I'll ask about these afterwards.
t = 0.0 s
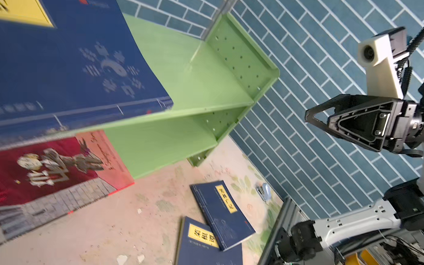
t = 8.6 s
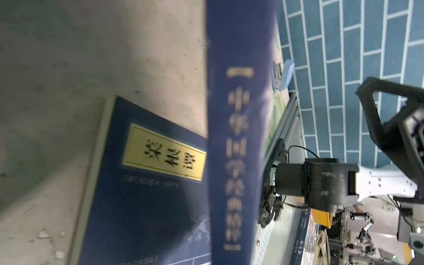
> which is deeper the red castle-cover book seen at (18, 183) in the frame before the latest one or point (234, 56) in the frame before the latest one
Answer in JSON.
{"value": "point (234, 56) in the frame before the latest one"}
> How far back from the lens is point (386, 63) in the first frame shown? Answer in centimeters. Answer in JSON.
{"value_cm": 25.1}
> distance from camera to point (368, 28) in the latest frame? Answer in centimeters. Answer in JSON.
{"value_cm": 48.1}
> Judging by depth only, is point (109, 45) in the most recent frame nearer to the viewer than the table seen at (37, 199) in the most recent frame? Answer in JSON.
{"value": false}
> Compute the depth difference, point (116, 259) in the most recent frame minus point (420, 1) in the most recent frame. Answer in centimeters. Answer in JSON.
{"value_cm": -27.1}
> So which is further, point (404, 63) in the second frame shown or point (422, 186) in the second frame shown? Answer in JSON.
{"value": "point (404, 63) in the second frame shown"}
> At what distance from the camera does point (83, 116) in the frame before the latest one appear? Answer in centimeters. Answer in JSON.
{"value_cm": 17.5}
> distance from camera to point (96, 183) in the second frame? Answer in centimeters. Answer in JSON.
{"value_cm": 14.8}
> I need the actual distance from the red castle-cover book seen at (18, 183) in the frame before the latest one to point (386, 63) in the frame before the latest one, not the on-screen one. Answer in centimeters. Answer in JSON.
{"value_cm": 46.1}
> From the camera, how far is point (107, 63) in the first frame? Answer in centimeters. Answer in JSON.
{"value_cm": 22.2}
